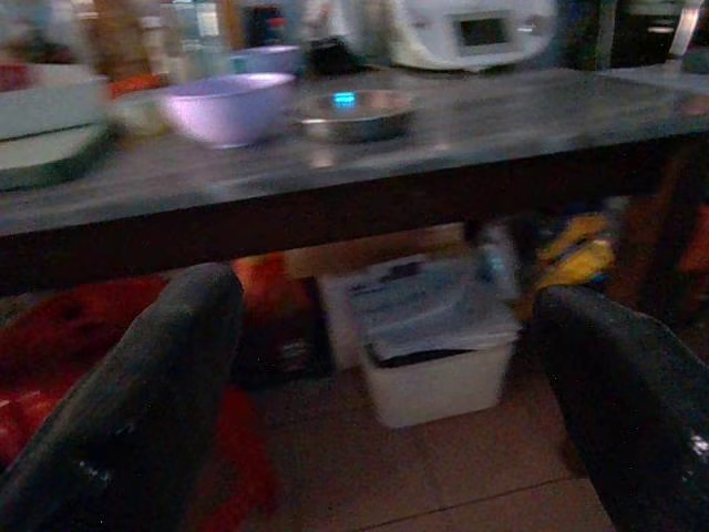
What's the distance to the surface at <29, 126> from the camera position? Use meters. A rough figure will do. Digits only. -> 0.52
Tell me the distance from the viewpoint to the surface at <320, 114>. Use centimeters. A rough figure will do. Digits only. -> 54
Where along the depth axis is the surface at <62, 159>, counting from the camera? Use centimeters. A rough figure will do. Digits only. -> 43
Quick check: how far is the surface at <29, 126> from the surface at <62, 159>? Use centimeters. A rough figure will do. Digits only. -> 15
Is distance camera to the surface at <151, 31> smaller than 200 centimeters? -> yes
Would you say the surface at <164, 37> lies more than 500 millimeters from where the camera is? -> yes
